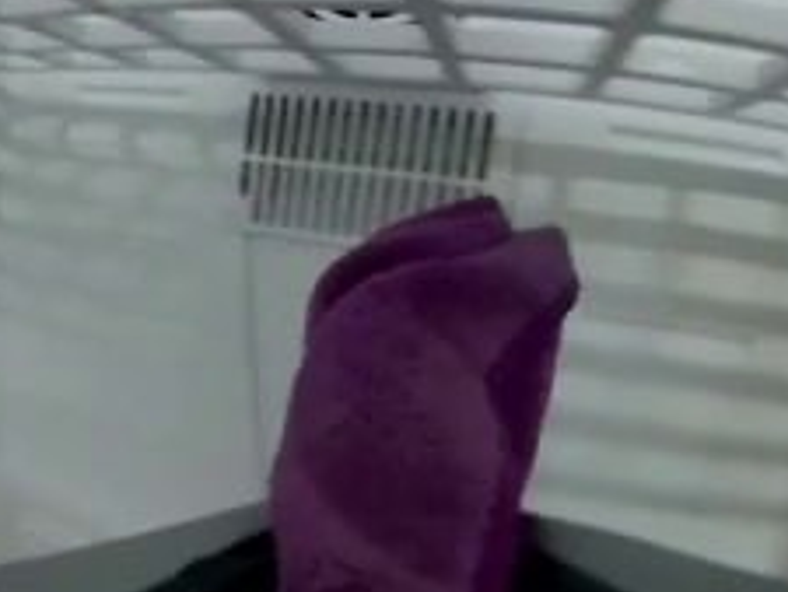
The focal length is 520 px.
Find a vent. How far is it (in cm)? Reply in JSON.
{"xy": [327, 166], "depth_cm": 17.1}
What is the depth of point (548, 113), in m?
0.15
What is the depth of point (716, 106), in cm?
11.2
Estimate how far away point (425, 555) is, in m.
0.07
